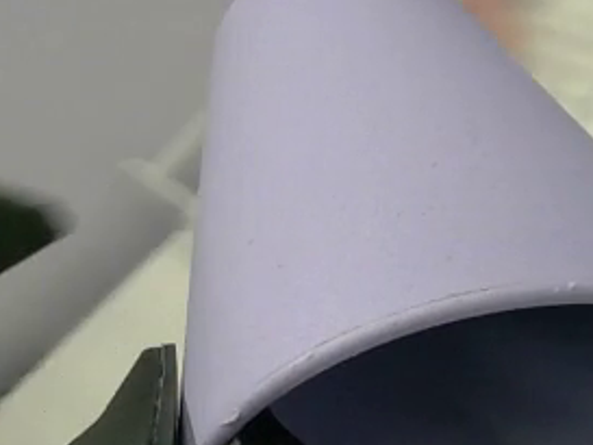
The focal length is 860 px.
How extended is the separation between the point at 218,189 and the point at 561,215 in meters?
0.060

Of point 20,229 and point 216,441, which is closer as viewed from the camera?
point 216,441

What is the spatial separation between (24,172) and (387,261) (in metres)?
0.644

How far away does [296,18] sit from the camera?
0.174m

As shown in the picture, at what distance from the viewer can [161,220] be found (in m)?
0.807

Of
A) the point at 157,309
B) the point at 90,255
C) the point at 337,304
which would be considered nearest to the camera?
the point at 337,304

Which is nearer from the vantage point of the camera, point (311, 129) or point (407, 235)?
point (407, 235)

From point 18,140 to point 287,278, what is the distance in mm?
620

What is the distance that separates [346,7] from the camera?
0.172 m

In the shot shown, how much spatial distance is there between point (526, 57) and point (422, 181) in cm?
63.2

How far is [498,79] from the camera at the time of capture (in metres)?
0.146

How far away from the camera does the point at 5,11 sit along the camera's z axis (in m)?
0.629

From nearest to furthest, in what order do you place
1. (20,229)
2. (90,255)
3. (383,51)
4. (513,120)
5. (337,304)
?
1. (337,304)
2. (513,120)
3. (383,51)
4. (20,229)
5. (90,255)

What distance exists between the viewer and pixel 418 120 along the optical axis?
0.131 meters

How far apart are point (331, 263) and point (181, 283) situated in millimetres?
635

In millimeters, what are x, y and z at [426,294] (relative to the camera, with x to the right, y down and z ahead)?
(14, 8, 98)

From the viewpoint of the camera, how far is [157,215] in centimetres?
80.1

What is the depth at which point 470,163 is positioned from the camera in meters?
0.120

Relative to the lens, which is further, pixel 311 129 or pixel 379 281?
pixel 311 129

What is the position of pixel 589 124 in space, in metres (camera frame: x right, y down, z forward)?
(0.210, -0.070, 0.646)

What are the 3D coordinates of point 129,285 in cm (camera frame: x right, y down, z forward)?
(-15.1, 5.7, 76.0)

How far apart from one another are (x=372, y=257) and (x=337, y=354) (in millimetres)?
15

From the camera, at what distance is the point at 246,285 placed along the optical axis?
117 mm
